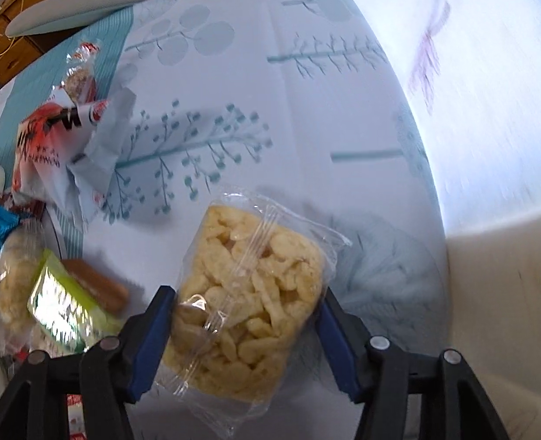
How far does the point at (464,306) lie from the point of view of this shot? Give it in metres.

0.106 m

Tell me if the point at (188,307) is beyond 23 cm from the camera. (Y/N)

N

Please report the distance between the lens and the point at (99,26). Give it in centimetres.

19.8 cm

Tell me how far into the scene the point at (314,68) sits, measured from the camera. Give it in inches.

6.1 in

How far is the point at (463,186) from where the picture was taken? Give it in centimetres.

10.7 cm

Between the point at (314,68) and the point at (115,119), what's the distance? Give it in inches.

5.0 in

